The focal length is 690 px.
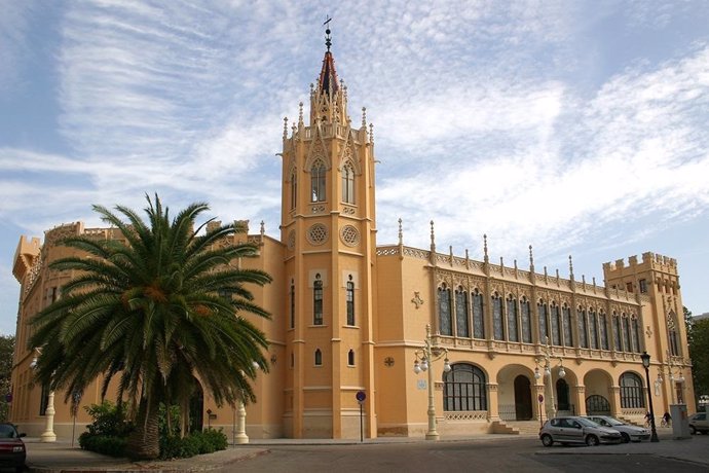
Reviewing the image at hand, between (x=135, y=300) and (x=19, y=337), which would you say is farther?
(x=19, y=337)

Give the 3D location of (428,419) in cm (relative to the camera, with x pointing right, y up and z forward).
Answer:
(400, -980, 3700)

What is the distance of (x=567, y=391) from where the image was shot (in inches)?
2138

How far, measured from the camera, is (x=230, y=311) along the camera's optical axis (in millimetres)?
22812

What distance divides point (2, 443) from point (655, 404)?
55.7 meters

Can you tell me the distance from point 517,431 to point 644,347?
22.5m

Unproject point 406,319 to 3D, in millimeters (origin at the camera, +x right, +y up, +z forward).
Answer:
(3146, -5016, 41750)

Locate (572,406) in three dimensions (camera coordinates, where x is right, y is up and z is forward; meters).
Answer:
(16.86, -13.13, 53.16)

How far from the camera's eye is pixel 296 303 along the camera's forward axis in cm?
3988

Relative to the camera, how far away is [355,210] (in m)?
42.1

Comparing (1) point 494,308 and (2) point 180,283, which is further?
(1) point 494,308

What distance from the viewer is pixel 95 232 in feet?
126

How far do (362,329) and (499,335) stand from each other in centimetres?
1247

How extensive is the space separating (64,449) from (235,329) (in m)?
10.7

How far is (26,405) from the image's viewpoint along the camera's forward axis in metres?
43.0

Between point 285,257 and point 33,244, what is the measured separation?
24.7m

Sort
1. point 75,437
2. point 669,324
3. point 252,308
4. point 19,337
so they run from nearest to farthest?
point 252,308 < point 75,437 < point 19,337 < point 669,324

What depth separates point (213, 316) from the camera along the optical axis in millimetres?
21938

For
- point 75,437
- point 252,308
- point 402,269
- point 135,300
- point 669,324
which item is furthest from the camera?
point 669,324

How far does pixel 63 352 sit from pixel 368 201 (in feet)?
79.6

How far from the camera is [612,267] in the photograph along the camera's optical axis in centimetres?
6825

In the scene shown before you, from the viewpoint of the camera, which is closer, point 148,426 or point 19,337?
point 148,426

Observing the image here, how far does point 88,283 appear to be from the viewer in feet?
72.9
